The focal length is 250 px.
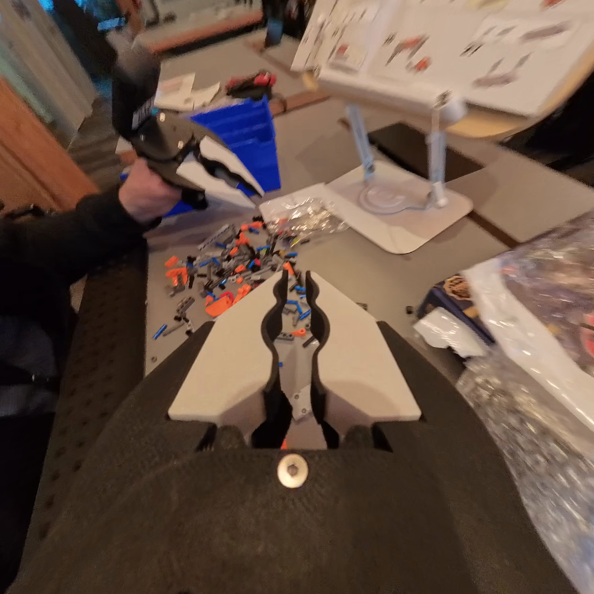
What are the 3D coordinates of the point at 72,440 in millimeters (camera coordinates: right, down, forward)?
(-235, 151, 265)

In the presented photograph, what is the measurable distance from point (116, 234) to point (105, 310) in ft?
0.406

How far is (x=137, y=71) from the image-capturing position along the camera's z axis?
0.236 meters

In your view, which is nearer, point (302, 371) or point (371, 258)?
point (302, 371)

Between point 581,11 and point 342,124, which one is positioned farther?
point 342,124

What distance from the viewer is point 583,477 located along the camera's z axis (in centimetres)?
14.2

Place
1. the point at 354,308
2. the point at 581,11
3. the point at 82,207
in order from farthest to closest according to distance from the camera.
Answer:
the point at 82,207 → the point at 581,11 → the point at 354,308

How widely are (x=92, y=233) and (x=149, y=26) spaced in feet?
8.520

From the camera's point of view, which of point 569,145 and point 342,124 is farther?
point 569,145

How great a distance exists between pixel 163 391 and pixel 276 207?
42.4cm

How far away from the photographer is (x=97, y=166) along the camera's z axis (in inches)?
106.97

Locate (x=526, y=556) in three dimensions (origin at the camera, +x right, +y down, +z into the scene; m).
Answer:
(0.039, 0.044, 0.042)

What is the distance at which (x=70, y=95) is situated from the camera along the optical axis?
362.9 cm

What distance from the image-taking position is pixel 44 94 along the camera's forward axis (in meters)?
3.139

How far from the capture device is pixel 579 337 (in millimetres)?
190

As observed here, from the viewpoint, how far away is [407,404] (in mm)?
66

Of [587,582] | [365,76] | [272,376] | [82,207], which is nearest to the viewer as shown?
[272,376]

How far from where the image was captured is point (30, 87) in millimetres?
3069

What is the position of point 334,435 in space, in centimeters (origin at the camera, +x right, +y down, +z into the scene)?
(3.7, 13.4, 24.6)

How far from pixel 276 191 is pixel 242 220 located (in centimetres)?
10.3

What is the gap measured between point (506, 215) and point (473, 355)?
29.3cm

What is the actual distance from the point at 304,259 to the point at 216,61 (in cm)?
136.5

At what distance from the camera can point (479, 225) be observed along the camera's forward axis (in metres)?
0.370
